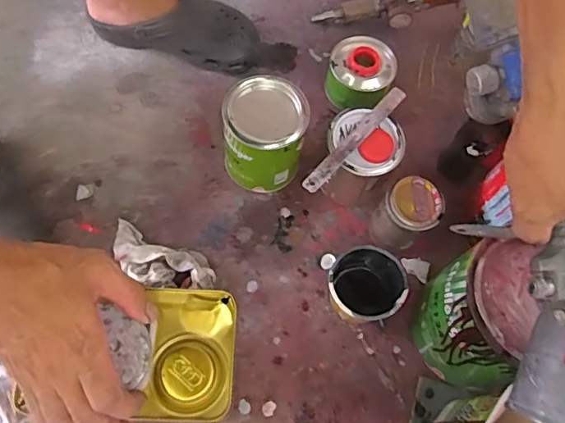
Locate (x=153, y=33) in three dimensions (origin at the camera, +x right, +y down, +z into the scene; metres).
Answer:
(-0.196, -0.271, 0.786)

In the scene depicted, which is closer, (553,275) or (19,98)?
(553,275)

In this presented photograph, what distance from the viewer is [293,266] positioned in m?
0.723

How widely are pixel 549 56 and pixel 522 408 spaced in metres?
0.275

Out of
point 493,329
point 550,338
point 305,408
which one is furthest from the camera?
point 305,408

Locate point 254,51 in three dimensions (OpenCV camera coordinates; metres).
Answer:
(-0.045, -0.252, 0.812)

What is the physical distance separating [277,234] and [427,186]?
0.216m

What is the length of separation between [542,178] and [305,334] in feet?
1.466

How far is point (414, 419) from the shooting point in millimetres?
665

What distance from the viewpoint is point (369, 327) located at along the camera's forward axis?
0.700 m

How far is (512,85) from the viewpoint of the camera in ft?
1.158

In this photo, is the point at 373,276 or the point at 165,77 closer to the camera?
the point at 373,276

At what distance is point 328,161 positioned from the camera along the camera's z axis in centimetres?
65.3

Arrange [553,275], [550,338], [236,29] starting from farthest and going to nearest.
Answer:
[236,29], [550,338], [553,275]

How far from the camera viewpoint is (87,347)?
0.359 metres

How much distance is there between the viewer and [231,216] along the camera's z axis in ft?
2.422

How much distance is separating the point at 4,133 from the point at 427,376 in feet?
2.249

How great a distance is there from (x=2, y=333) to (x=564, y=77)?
0.375 metres

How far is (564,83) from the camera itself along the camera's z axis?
0.269 m

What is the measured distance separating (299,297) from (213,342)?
28.4 centimetres

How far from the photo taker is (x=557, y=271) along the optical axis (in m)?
0.353

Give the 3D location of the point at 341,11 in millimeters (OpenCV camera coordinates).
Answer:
(98, -335, 866)
